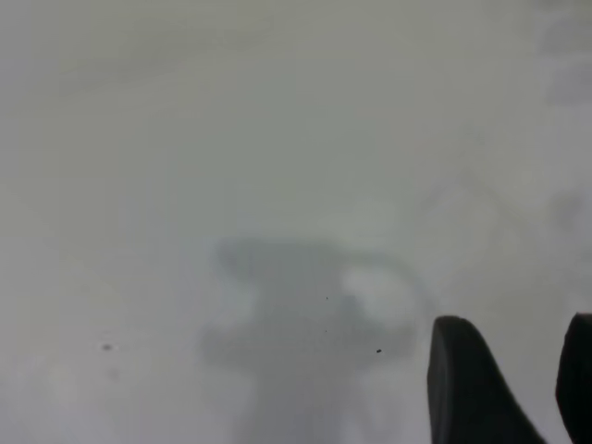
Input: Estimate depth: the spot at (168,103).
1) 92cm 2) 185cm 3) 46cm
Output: 3
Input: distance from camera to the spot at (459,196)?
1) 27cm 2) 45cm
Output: 2
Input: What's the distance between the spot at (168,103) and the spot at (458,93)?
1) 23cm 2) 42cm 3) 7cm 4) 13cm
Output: 1
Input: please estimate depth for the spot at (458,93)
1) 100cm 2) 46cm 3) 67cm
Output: 2
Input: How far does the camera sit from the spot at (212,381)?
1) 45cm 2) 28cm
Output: 1
